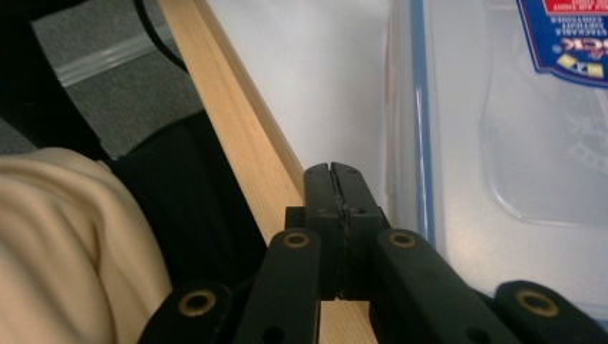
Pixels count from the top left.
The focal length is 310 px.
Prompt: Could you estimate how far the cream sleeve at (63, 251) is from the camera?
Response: 211 mm

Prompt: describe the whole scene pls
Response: A black two-finger gripper points at a white tabletop with a light wood edge. A clear plastic container with a blue seal and a label sits on the right. On the left there's cream fabric, something dark, and grey carpet below.

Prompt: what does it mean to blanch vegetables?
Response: Boil briefly, then chill in ice water.

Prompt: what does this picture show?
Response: A closed black gripper over the wooden edge of a white surface, with a clear plastic container on the right and cream fabric on the left.

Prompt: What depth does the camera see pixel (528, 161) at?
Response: 170 mm

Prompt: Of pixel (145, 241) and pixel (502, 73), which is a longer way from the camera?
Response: pixel (145, 241)

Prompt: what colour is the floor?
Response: The floor is grey.

